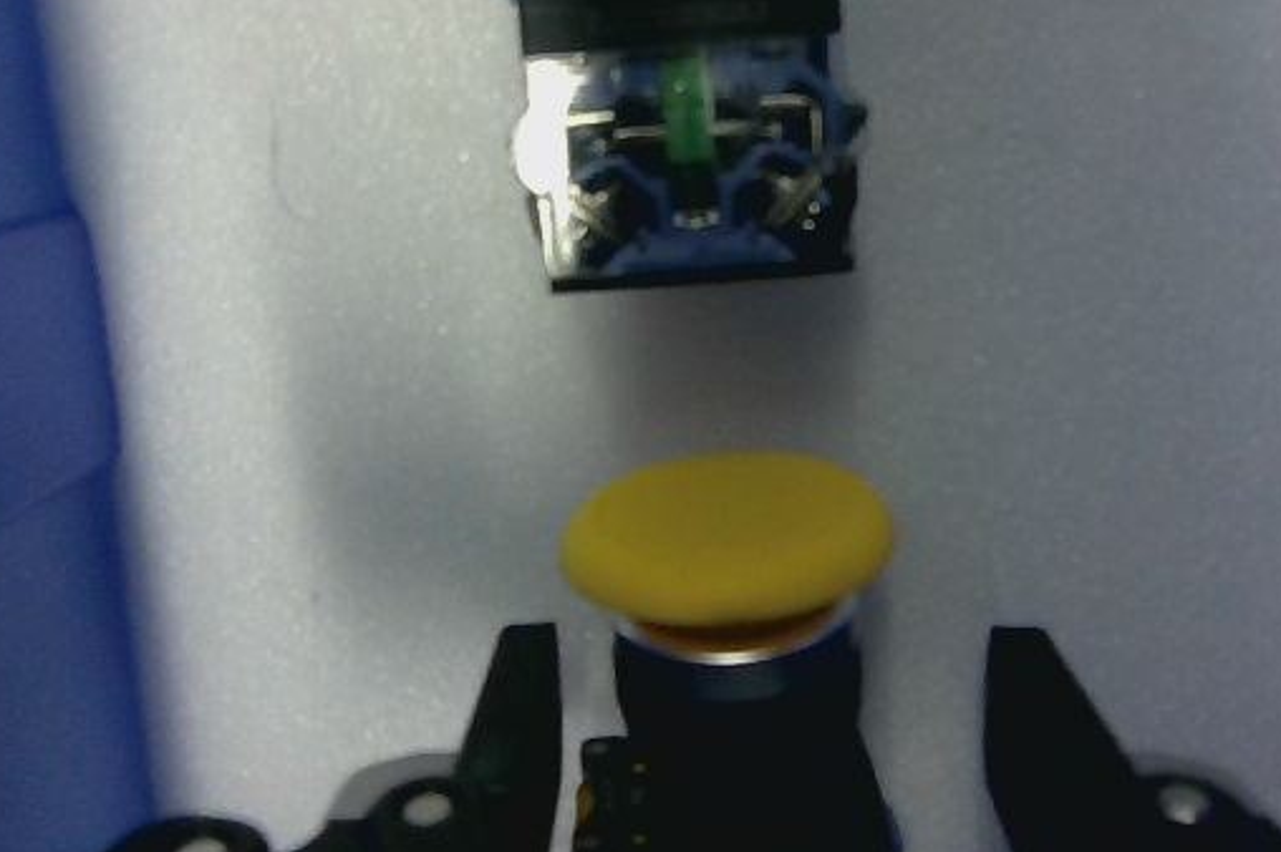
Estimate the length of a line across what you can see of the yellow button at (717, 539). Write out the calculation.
True size ≈ 3.8 cm
Opposite edges: (562, 548), (892, 531)
Apparent size = √((892 − 562)² + (548 − 531)²) = 330 px
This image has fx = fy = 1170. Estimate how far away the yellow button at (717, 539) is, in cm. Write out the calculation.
Distance from the camera = focal length × true size ÷ apparent size = 1170 × 3.8 ÷ 330 = 13.5 cm
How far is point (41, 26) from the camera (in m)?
0.144
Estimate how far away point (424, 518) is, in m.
0.155
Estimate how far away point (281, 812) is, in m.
0.162
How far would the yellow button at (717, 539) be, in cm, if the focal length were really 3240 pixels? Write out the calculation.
Distance from the camera = focal length × true size ÷ apparent size = 3240 × 3.8 ÷ 330 = 37.3 cm
